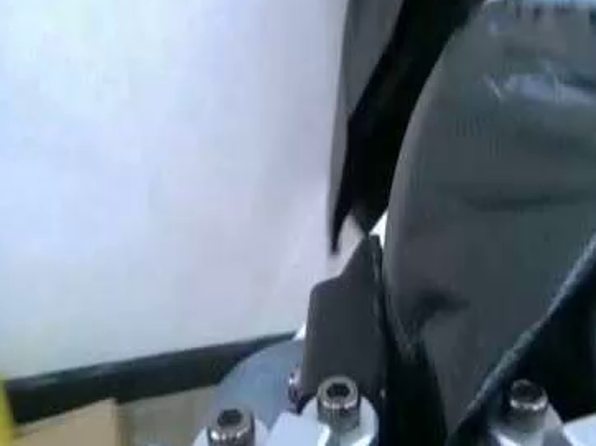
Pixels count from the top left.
Q: Tell me the distance from the viewpoint to the spot at (25, 219).
1) 23.5 cm 2) 50.7 cm 3) 109.4 cm
A: 2
Q: Tell me the distance from the viewpoint to the spot at (0, 176).
1) 181.1 cm 2) 93.5 cm 3) 48.3 cm
A: 3
Q: Tell me the distance from the viewpoint to the spot at (185, 334).
1) 217.9 cm 2) 60.2 cm 3) 31.6 cm 4) 114.5 cm
A: 2
Q: Tell me the distance from the viewpoint to the spot at (200, 48).
1) 44.8 cm 2) 20.6 cm
A: 1
Q: Tell me the distance from the viewpoint to the spot at (66, 412).
1) 62.3 cm 2) 373.9 cm 3) 113.2 cm 4) 205.7 cm
A: 1
Q: Tell me the distance from the viewpoint to the spot at (69, 254).
1) 53.0 cm 2) 24.6 cm
A: 1
Q: In this picture, how far from the camera is the spot at (196, 94)?
1) 46.6 cm 2) 22.7 cm
A: 1
